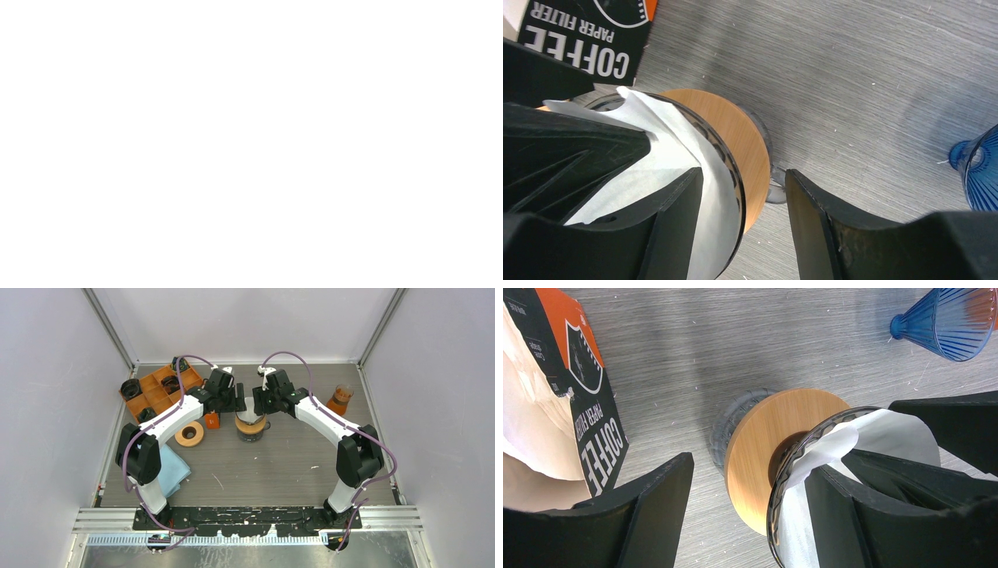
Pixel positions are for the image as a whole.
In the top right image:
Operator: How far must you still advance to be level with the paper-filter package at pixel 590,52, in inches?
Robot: about 4.8 inches
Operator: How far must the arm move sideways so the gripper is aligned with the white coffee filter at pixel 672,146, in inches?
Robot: left by 1.5 inches
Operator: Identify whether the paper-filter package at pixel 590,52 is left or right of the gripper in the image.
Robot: left
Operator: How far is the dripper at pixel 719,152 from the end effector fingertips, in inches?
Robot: about 1.4 inches
